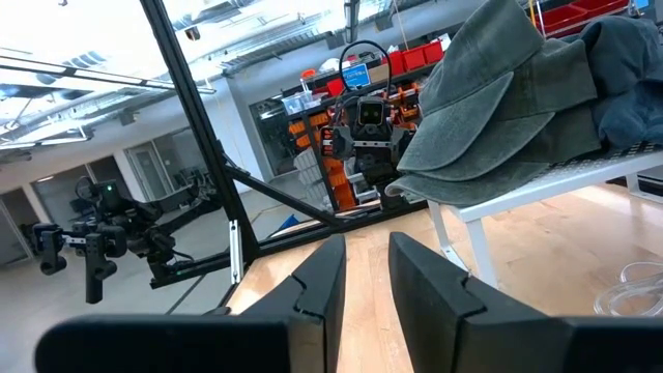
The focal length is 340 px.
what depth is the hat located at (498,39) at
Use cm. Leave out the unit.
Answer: 32.5
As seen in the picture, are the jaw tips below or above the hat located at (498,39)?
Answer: below
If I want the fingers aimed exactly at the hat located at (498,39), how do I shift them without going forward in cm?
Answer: right 15.2, up 7.8
